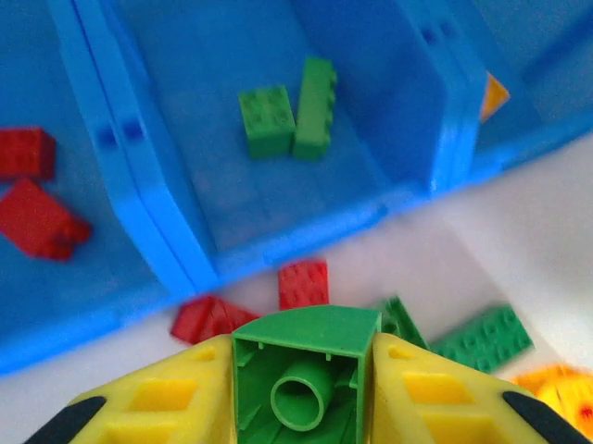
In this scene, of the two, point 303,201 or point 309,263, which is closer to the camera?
point 309,263

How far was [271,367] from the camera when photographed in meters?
0.087

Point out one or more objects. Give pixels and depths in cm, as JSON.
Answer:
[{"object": "green brick", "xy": [306, 329], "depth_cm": 8.6}]

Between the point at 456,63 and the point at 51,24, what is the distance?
28.7 cm

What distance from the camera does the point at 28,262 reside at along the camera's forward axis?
0.235 m

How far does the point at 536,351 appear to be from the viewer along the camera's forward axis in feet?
0.826

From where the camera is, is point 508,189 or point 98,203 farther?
point 508,189

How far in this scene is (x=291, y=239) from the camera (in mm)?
200

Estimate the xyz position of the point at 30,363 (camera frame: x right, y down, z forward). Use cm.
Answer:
(-14.0, 7.5, 18.9)

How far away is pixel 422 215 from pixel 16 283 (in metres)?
0.278

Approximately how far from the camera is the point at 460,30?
0.564 feet

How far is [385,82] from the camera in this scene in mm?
214

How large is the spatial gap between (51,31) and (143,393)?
12.14 inches

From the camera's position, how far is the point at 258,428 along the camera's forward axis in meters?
0.083

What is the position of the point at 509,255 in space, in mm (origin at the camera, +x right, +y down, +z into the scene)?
(156, 25, 267)

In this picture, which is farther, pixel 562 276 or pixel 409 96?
pixel 562 276

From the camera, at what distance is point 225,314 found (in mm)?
221

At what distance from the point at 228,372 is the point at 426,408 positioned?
0.038 meters
